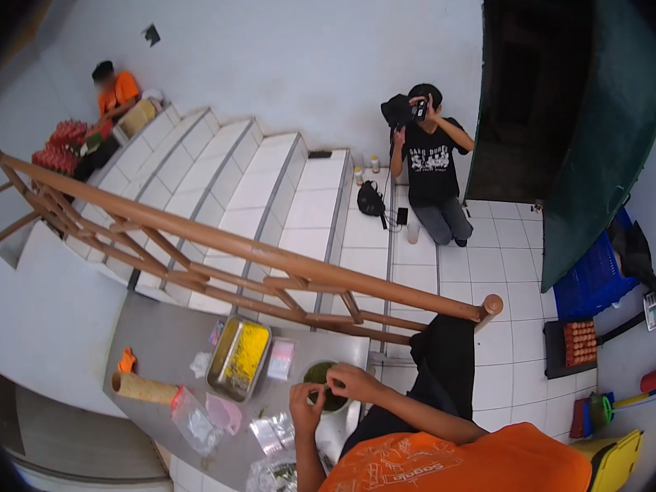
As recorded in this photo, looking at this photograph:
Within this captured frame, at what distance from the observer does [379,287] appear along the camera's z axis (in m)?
0.565

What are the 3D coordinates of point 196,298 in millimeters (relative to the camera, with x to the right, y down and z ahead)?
(-650, 256, 1102)

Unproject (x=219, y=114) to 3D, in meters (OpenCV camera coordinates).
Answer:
(-0.833, -1.003, 1.596)

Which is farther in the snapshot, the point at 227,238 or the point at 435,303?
the point at 435,303

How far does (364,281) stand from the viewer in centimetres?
56.4

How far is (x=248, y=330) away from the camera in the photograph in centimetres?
89.9

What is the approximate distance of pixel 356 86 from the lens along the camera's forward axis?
1540mm

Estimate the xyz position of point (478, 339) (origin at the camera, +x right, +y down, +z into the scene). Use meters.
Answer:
(0.949, 0.587, 1.303)

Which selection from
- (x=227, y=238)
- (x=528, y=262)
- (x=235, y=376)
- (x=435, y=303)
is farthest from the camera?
(x=528, y=262)

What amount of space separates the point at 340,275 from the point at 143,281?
98.0cm

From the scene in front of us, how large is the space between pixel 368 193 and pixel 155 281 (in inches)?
52.89

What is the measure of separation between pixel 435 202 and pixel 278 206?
1030 millimetres

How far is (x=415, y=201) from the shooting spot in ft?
5.560

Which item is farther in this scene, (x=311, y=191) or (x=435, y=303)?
(x=311, y=191)

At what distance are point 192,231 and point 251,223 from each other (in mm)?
754

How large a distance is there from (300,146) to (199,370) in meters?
1.479

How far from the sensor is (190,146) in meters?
1.419

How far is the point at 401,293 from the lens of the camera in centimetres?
57.2

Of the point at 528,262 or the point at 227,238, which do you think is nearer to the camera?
the point at 227,238

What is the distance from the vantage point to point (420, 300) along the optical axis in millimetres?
579

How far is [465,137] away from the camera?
3.375 ft

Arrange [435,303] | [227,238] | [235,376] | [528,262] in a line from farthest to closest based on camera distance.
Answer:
1. [528,262]
2. [235,376]
3. [435,303]
4. [227,238]

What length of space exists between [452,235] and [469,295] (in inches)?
16.75
